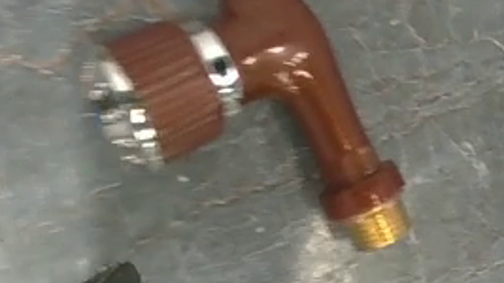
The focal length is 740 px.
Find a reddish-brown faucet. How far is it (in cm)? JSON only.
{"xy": [167, 85], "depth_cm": 19.3}
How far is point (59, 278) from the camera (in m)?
0.222
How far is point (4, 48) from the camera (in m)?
0.214
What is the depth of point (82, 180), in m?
0.222
